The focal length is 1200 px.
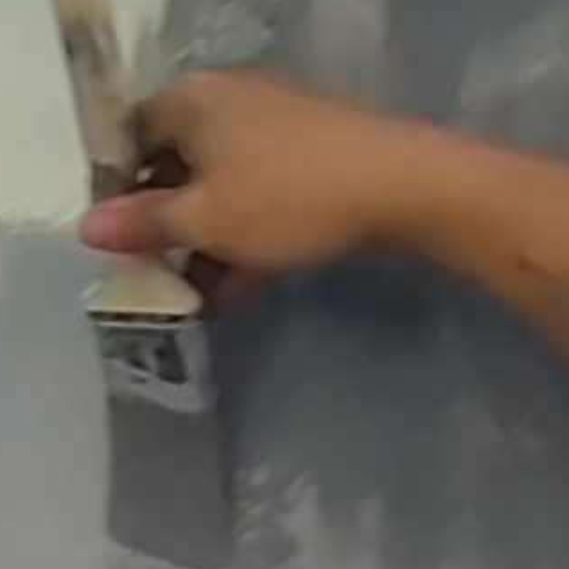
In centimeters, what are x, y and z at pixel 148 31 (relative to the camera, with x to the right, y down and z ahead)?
(-6.1, -11.1, 54.1)

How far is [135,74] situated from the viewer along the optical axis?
1.752ft

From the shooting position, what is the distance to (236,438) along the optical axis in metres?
0.491

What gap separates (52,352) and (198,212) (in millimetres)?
159

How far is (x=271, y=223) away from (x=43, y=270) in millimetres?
188

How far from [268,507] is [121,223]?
0.442ft

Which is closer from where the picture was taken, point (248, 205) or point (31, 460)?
point (248, 205)

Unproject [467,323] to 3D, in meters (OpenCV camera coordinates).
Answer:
(0.070, 0.015, 0.465)

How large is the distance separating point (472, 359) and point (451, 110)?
111 mm

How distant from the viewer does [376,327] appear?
19.06 inches

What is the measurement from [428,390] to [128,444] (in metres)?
0.129

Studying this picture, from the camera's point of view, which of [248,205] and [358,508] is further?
[358,508]

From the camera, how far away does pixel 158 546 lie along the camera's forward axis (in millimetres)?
501

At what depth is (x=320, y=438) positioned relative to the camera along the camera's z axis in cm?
48.2

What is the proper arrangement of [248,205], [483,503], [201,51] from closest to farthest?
[248,205], [483,503], [201,51]

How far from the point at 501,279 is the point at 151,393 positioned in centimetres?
16.7

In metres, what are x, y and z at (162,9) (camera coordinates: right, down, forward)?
(-0.054, -0.120, 0.542)

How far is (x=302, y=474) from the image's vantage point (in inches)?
19.02

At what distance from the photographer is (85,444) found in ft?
1.719

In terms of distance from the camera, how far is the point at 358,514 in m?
0.474

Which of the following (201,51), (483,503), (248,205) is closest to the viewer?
(248,205)

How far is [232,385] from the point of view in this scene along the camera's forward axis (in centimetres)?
48.8
